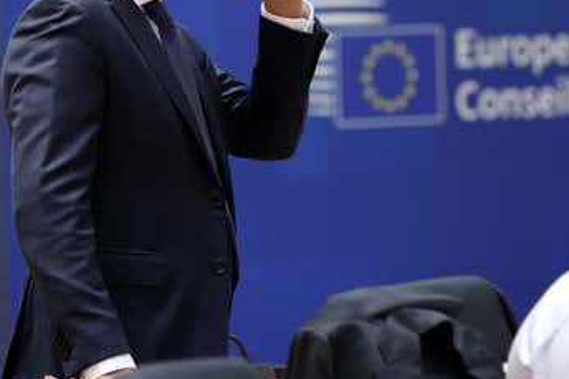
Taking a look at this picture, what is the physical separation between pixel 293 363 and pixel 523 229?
7218 millimetres

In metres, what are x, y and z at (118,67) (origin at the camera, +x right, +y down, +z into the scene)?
(-0.26, -0.19, 6.01)

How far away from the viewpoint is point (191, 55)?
6.49 metres

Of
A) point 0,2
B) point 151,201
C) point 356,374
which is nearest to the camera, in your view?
point 356,374

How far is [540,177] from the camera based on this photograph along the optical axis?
39.1 ft

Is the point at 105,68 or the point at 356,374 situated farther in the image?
the point at 105,68

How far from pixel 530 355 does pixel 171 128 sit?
4.94 ft

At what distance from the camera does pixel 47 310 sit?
5863mm

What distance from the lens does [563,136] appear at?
11.9m

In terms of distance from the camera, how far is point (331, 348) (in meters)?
4.73

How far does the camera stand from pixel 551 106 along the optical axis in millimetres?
11834

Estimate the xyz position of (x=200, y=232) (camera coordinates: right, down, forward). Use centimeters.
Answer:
(-13, 7, 604)

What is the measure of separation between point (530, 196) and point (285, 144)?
17.7ft

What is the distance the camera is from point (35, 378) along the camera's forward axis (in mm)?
6107

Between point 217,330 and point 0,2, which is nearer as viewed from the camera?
point 217,330

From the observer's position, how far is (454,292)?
527cm

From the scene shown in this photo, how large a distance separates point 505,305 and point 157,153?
32.4 inches

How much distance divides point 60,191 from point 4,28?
4790 mm

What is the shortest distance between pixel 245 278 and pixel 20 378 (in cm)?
500

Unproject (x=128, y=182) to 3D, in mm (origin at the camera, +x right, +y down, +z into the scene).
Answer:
(-245, -10, 5972)

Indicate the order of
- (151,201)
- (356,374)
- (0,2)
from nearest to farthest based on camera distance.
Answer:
1. (356,374)
2. (151,201)
3. (0,2)

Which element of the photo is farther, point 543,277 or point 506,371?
point 543,277

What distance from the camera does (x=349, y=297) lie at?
496 centimetres
